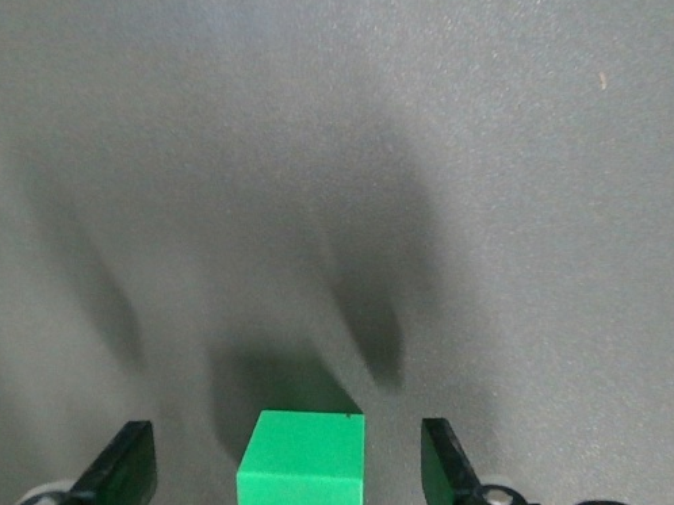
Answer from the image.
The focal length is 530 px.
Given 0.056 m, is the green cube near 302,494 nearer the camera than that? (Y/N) N
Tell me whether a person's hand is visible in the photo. No, there isn't one.
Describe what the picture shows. A bright green block sits between two dark gripper fingers at the bottom of the view, on a plain grey surface with soft shadows.
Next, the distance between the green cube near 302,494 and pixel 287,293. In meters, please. 0.058 m
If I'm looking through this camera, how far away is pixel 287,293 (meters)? 0.163 m
